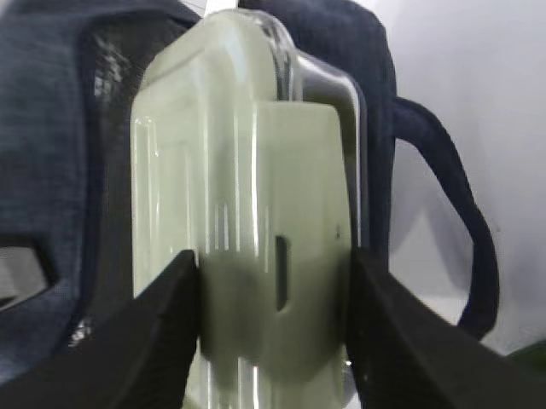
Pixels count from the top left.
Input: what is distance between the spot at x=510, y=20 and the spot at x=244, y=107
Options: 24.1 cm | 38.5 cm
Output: 24.1 cm
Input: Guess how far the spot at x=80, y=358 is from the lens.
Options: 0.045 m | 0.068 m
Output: 0.068 m
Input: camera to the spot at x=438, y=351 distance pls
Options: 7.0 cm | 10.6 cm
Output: 7.0 cm
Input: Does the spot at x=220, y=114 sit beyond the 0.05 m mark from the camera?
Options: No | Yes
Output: Yes
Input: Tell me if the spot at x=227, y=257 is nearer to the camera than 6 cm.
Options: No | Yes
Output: No
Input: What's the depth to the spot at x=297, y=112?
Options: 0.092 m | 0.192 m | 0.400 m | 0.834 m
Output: 0.092 m
